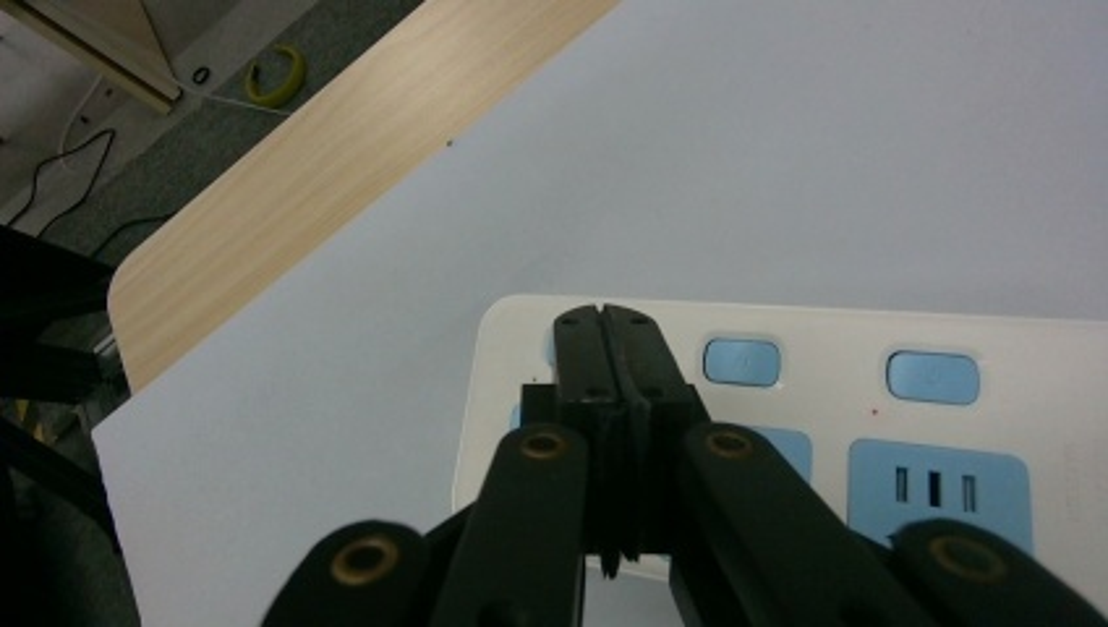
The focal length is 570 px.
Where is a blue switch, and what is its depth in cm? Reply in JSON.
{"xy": [743, 361], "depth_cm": 14.2}
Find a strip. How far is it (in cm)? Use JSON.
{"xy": [1043, 364], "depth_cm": 12.3}
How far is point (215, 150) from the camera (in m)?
1.357
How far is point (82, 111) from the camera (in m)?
1.581
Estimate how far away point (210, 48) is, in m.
1.482
